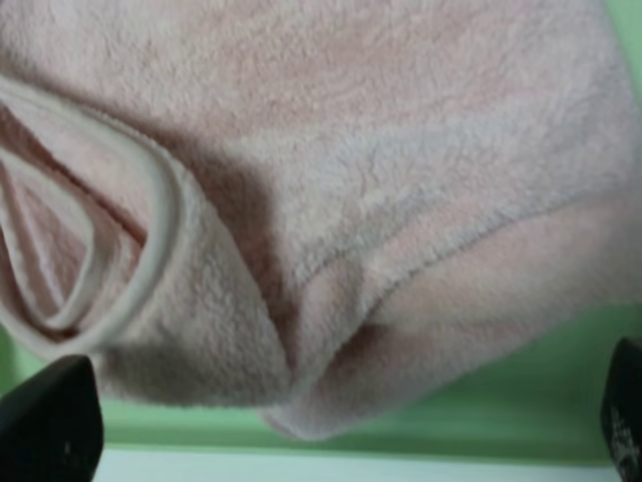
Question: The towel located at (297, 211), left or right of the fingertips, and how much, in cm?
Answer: It's 1 cm left.

